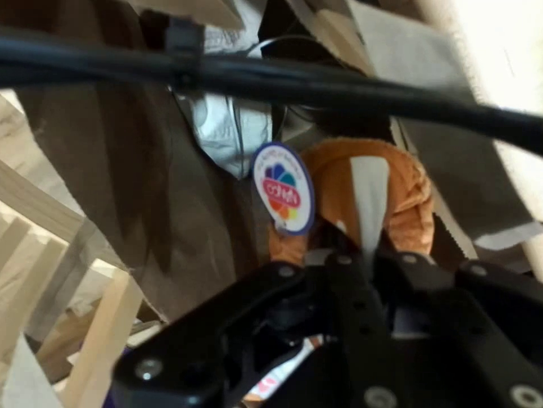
The camera sees pixel (530, 181) at a depth of 0.263 metres.
The camera sees pixel (54, 226) at a depth of 0.524 metres.
The camera sees pixel (416, 199) at a depth of 0.152 metres.
The camera sees pixel (262, 372) at a depth of 0.113 metres.
The camera sees pixel (326, 199) at a depth of 0.152 metres.
The camera sees pixel (18, 121) at a depth of 0.987 metres.
The distance from the camera to pixel (102, 168) is 0.203 metres.
